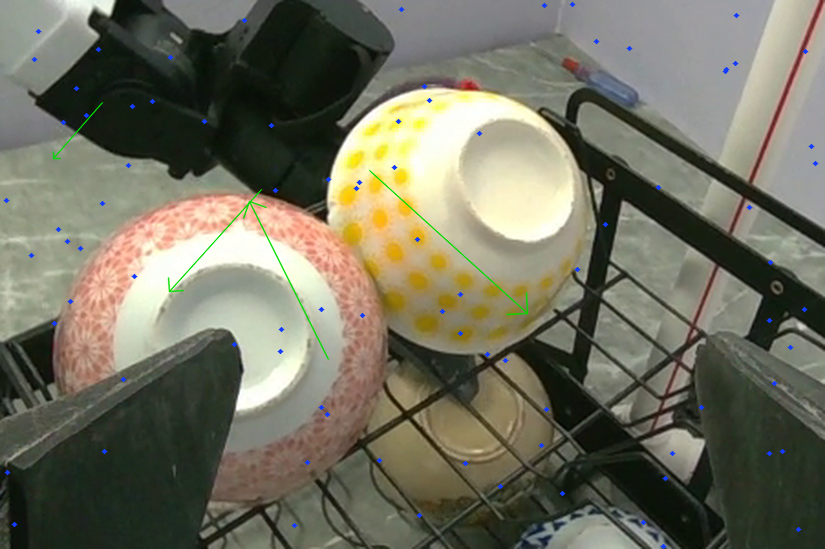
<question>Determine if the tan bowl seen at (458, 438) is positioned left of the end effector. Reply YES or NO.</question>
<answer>YES</answer>
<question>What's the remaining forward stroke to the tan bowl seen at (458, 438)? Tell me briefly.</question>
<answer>The tan bowl seen at (458, 438): 11.1 cm.</answer>
